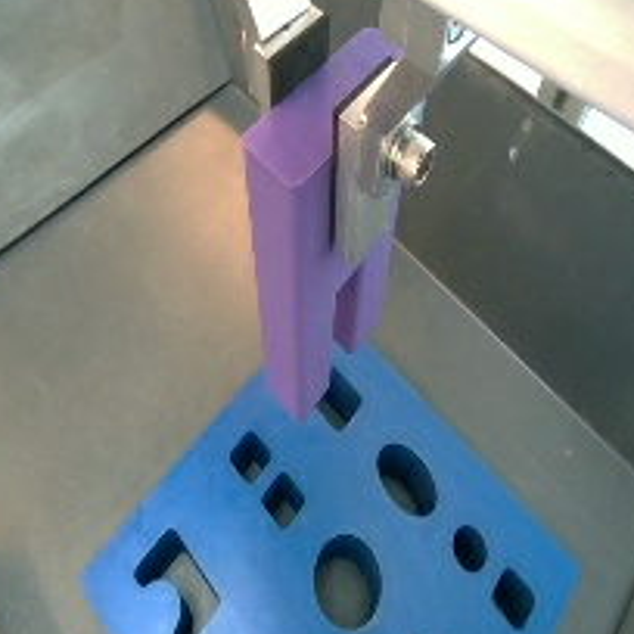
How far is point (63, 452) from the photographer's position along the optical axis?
0.383 meters

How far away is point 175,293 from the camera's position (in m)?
0.451

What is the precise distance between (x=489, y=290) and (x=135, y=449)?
0.321 metres

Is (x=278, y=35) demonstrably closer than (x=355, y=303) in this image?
Yes

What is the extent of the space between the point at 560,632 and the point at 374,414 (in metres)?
0.177

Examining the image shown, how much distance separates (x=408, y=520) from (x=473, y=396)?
0.134 meters

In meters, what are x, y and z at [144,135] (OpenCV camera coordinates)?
(-0.194, -0.153, 0.532)

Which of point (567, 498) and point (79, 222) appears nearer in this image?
point (567, 498)

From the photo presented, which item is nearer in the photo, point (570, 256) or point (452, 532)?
point (452, 532)

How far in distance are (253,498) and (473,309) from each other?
25.2 centimetres

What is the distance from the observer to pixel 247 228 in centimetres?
49.0

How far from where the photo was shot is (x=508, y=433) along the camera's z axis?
41.6 cm

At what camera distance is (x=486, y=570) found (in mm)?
321

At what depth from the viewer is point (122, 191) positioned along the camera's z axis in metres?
0.500

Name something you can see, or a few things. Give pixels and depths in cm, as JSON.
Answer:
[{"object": "peg", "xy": [315, 231], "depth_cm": 13.8}]

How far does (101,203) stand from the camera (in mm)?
492

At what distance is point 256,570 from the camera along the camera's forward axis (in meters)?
0.312

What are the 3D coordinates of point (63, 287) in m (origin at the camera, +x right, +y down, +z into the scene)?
(-0.239, -0.021, 0.447)
